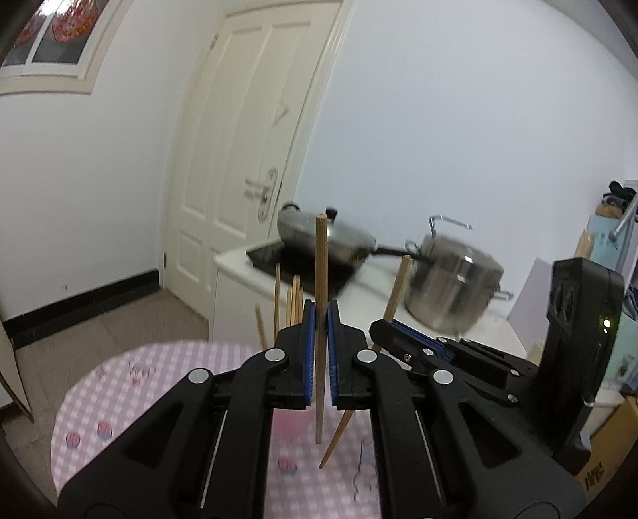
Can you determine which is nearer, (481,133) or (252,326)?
(252,326)

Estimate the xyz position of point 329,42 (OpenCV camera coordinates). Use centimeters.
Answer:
(3.9, -92.8, 84.3)

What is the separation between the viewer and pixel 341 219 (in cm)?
98.9

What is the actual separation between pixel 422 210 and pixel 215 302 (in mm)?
780

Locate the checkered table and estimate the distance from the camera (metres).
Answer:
[160,383], 0.295 metres

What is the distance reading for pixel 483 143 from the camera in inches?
29.01

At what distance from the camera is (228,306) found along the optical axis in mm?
642

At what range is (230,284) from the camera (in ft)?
2.05

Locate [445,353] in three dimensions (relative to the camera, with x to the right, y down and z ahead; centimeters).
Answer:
(8.4, 7.2, 14.1)

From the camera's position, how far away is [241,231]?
3.903 ft

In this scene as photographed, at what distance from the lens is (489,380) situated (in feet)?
0.39

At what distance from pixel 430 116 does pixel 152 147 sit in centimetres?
152.0

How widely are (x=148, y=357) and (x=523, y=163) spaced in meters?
1.27

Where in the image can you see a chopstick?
[319, 279]

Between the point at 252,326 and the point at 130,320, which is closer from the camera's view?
the point at 252,326

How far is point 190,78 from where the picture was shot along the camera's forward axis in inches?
45.34

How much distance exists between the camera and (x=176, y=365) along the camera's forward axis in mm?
349

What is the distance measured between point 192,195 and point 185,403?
1.47 m

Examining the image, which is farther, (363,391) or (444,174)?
(444,174)
